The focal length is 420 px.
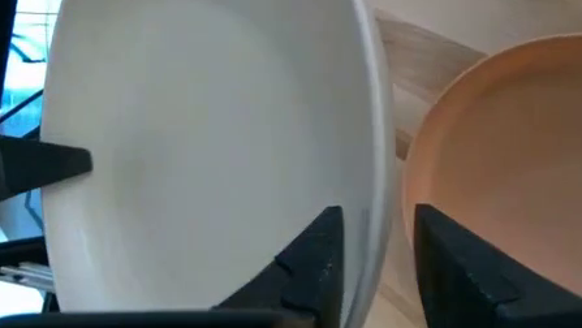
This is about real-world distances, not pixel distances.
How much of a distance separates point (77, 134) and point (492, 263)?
0.21 metres

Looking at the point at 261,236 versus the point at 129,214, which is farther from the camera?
the point at 129,214

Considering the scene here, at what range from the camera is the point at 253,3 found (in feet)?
0.52

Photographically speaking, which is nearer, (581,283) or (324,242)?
(324,242)

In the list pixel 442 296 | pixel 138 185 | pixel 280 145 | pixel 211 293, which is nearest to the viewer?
pixel 442 296

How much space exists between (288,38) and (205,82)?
0.168ft

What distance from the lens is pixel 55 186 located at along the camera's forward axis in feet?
0.74

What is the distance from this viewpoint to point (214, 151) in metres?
0.18

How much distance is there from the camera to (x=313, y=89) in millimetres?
142

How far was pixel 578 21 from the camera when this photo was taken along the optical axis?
218mm

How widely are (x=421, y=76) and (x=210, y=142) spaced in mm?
167

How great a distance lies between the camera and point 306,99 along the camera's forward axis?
0.14 metres

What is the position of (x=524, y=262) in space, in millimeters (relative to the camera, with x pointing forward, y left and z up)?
(245, -143, -61)

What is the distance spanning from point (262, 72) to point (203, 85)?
3.5 centimetres

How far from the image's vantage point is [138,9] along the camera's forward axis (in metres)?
0.20

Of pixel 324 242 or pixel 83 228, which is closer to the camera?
pixel 324 242

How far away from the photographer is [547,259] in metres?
0.24

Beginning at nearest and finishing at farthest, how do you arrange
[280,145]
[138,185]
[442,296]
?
[442,296] < [280,145] < [138,185]

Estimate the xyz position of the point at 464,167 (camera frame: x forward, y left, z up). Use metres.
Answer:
(0.266, -0.114, -0.002)

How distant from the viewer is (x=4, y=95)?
0.78m

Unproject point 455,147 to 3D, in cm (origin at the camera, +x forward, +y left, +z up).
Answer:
(26.9, -10.9, 1.1)

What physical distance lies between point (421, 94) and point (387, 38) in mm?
50

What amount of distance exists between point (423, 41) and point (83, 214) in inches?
9.05
